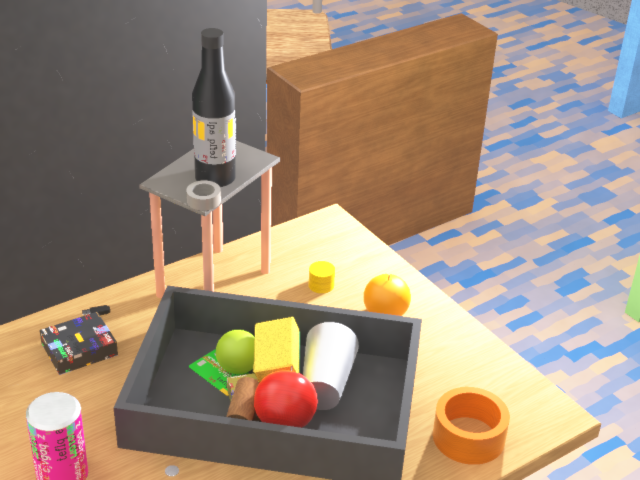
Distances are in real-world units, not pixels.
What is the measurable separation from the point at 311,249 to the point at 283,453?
19.51 inches

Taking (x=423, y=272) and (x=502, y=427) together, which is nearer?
(x=502, y=427)

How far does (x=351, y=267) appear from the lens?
181.2 cm

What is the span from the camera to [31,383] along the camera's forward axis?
1.566m

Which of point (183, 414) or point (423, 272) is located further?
point (423, 272)

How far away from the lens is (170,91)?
76.47 inches

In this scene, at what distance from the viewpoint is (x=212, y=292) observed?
5.338ft

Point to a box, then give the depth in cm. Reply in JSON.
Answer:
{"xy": [78, 343], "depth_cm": 159.5}

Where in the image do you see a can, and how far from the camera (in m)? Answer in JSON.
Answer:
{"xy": [57, 437], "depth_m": 1.343}

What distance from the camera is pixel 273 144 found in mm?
2794

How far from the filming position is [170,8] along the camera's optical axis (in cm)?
185.4

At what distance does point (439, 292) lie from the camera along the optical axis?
5.798 feet

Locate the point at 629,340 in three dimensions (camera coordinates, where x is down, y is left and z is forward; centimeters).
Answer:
(25.6, -78.7, 280.2)

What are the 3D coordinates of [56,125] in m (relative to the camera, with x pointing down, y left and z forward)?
(-0.191, 0.441, 1.842)

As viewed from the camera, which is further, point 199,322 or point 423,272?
point 423,272

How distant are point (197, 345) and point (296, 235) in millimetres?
323

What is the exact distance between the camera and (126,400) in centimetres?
144.2

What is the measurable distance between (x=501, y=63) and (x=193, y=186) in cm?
266.0

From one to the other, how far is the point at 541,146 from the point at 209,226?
218.0cm
